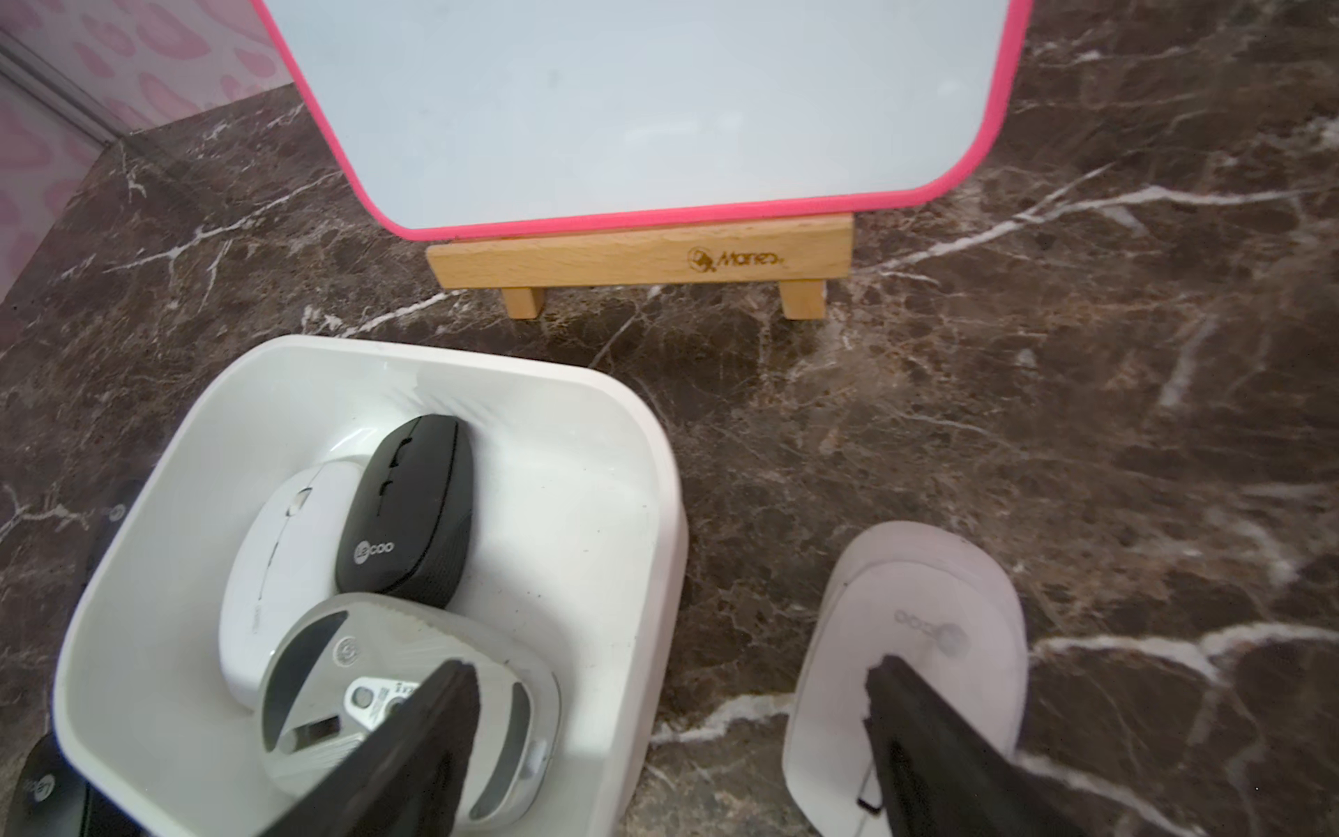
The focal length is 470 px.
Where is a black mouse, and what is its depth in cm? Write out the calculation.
Location: (411, 513)
Edge pixels: (353, 497), (472, 516)
Apparent span = sqrt((472 - 353)^2 + (516 - 497)^2) = 121 px
Real span: about 5.8 cm
Depth = focal length * real span / apparent span = 470 * 5.8 / 121 = 22.5 cm
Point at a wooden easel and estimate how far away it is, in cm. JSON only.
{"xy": [788, 251], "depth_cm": 17.5}
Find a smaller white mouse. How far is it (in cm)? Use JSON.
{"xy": [281, 579], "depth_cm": 21.2}
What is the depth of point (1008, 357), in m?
0.193
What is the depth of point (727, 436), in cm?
21.5
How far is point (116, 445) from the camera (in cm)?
34.1
